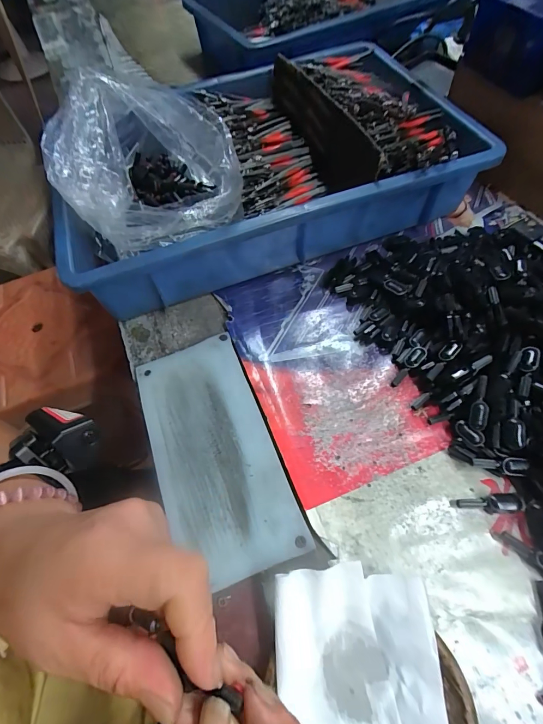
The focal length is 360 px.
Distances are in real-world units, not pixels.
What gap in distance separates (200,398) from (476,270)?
0.899 ft

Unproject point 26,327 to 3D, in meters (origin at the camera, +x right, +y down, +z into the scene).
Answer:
(-0.426, -0.059, 0.624)

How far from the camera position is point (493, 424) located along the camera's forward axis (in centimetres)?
27.8

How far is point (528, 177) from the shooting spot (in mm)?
406

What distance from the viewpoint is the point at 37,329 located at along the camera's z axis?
24.40 inches

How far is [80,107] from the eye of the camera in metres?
0.357

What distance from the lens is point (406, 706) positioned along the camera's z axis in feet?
0.676

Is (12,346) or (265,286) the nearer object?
(265,286)

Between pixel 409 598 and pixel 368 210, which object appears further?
pixel 368 210

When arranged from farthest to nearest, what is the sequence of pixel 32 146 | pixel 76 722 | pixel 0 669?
pixel 32 146
pixel 76 722
pixel 0 669

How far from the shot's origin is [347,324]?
35.5cm

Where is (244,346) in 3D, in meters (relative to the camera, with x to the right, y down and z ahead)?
(-0.026, -0.015, 0.345)

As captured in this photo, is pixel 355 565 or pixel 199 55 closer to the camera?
pixel 355 565

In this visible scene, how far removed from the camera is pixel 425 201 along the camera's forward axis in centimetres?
37.3

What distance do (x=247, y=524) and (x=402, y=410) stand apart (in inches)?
6.17

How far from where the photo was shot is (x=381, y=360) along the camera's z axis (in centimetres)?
33.4

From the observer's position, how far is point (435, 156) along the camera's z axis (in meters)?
0.341

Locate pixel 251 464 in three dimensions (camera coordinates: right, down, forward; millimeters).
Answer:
(-16, 81, 284)

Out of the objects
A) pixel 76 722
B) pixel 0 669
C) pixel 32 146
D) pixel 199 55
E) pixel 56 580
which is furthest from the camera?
pixel 32 146

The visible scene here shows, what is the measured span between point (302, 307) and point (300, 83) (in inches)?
11.40

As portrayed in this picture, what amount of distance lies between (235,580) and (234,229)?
0.277 meters

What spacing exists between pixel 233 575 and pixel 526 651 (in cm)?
19.1

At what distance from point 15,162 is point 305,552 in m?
1.372
